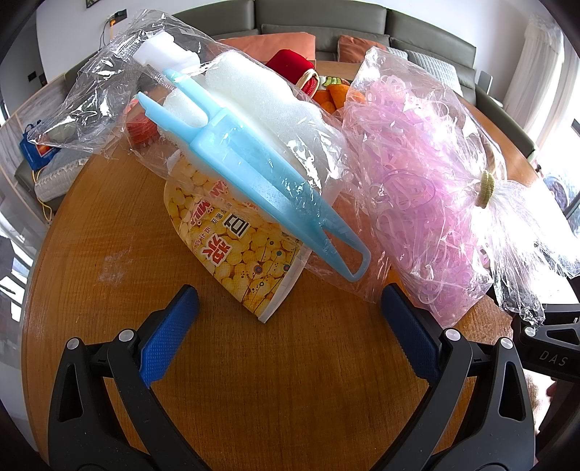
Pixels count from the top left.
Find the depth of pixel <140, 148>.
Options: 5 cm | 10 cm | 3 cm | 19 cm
19 cm
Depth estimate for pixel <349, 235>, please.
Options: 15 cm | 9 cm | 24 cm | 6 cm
9 cm
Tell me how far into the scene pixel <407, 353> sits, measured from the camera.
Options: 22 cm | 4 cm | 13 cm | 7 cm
7 cm
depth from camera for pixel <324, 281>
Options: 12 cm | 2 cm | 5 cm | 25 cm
12 cm
